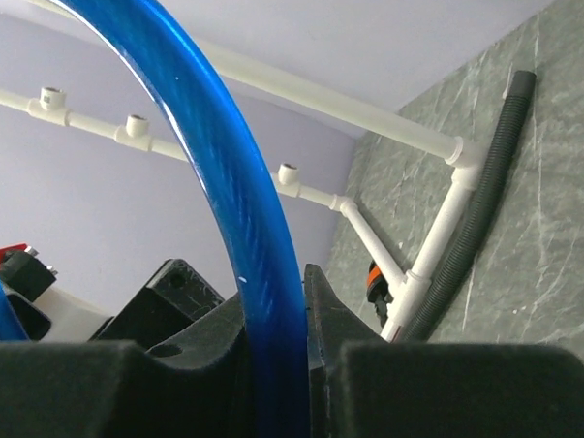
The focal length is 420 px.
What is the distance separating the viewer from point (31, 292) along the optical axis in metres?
0.194

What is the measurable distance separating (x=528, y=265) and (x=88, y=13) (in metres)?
0.404

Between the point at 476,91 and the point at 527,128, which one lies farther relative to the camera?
the point at 476,91

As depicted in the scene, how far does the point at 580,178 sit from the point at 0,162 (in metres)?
0.957

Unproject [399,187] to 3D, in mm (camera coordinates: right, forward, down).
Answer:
(179, 694, -52)

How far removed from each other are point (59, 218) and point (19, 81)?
28.7 centimetres

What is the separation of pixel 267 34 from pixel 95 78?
41.5 cm

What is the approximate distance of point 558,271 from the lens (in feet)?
1.137

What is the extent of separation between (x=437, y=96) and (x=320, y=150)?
0.367 meters

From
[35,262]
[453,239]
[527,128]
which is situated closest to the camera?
[35,262]

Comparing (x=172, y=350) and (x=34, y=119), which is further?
(x=34, y=119)

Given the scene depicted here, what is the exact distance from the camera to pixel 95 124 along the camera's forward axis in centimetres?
77.0

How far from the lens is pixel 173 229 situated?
893 mm

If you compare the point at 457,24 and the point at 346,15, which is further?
the point at 346,15

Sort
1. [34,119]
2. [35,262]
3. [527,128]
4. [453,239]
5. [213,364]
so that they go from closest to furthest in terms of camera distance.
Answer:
[213,364] → [35,262] → [527,128] → [453,239] → [34,119]

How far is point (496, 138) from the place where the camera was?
446mm

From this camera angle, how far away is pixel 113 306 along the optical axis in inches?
33.65

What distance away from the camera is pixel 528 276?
0.377m

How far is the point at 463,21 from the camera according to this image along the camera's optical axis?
0.530 meters

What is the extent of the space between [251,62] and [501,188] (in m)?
0.293

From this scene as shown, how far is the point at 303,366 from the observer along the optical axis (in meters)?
0.089

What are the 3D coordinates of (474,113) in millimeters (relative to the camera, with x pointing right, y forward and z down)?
(239, 540, -138)

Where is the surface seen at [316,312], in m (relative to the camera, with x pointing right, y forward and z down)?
(0.006, 0.095, 0.021)
